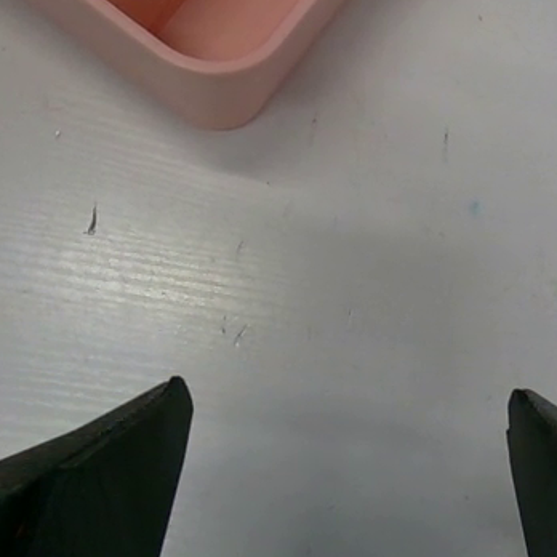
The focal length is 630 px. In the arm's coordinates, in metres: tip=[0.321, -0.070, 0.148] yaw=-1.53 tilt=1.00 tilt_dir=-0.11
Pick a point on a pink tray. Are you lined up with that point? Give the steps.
Pink tray: at (205, 21)
Where the gripper would land if lowered straight down: (287, 395)
Gap right in the image ~ -0.043 m
Gap up in the image ~ 0.167 m
Image right, in the arm's axes = (cos(yaw), sin(yaw)) = (cos(-1.53), sin(-1.53)) = (0.041, -0.999)
Image up, in the arm's axes = (-sin(yaw), cos(yaw)) = (0.999, 0.041)
Move = gap right * image right + gap up * image up = -0.043 * (0.041, -0.999) + 0.167 * (0.999, 0.041) = (0.165, 0.050) m
Goal = tip + move = (0.321, -0.070) + (0.165, 0.050) = (0.486, -0.020) m
Length of the move = sqrt(0.165**2 + 0.050**2) = 0.172 m
Lined up (within 0.02 m)? 0.172 >= 0.02, so no
